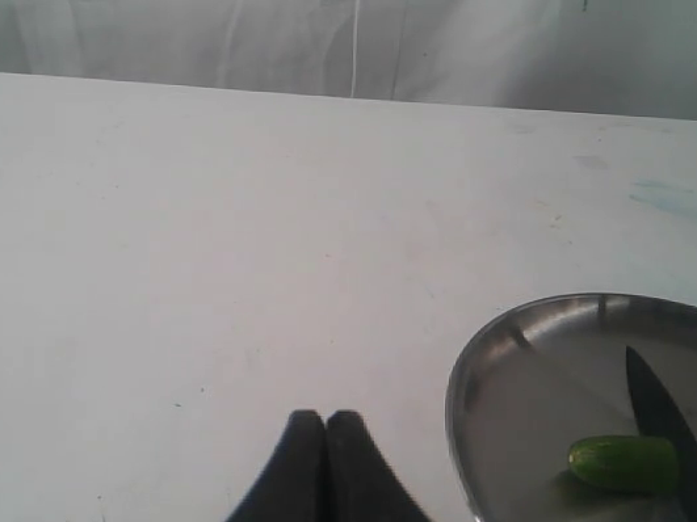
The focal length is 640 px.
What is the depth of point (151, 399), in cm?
32.9
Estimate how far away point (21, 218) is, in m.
0.463
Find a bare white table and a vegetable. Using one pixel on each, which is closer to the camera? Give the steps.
Bare white table: at (162, 262), depth: about 43.2 cm
Vegetable: at (622, 462), depth: about 29.7 cm
Depths: 29.7 < 43.2
Answer: vegetable
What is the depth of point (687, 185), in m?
0.606
